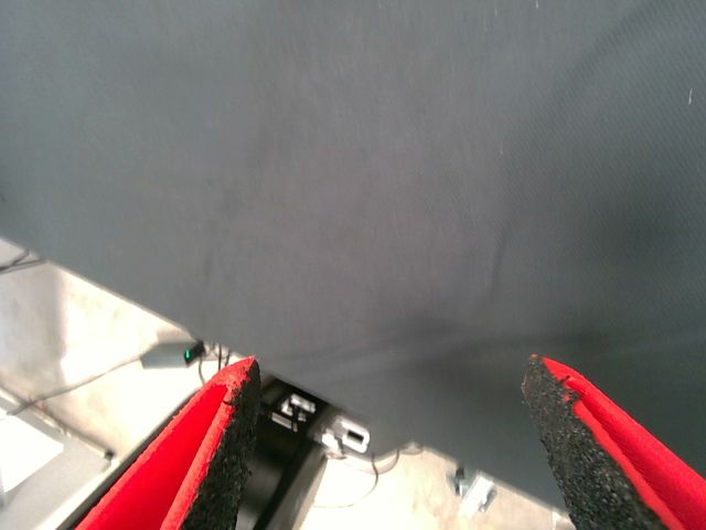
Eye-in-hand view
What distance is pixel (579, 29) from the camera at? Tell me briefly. About 12.0cm from the camera.
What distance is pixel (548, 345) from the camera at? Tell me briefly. About 15.1cm from the camera.
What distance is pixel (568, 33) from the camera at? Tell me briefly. About 12.1cm from the camera.
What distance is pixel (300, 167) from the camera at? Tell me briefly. About 16.4cm from the camera.
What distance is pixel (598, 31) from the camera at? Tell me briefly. About 11.9cm from the camera.
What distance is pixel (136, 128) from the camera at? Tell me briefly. About 18.3cm from the camera.
